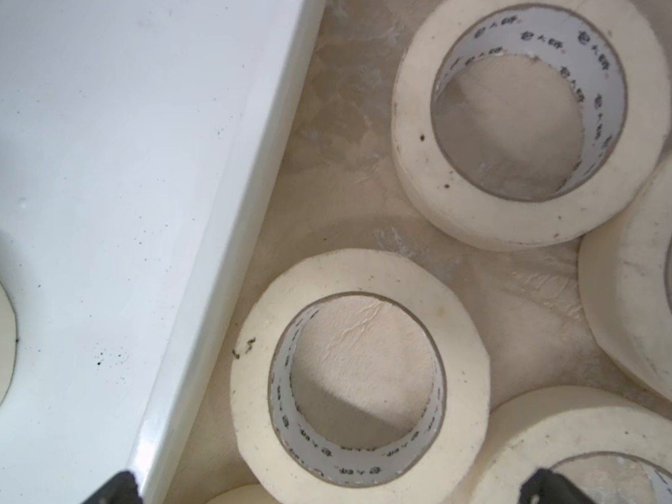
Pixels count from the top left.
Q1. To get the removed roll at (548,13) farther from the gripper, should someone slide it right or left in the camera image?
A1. right

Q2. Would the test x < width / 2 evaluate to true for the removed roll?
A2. no

